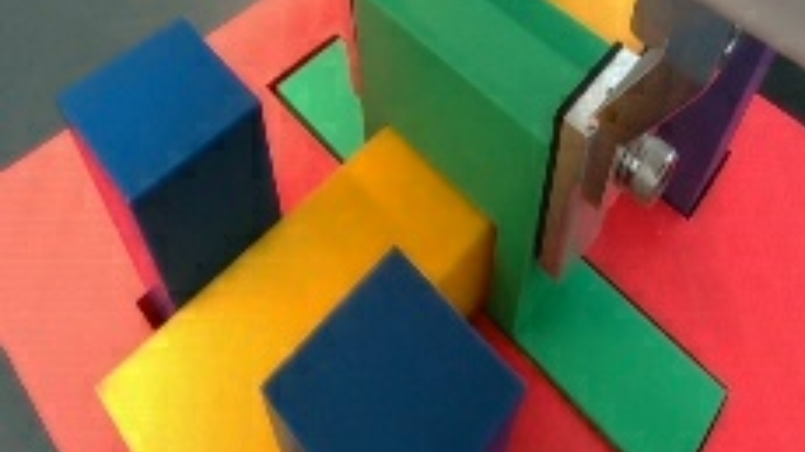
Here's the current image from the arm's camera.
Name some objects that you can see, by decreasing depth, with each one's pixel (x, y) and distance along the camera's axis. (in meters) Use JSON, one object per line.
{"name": "purple block", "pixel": [701, 134], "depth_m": 0.162}
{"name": "blue block", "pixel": [169, 134], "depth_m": 0.108}

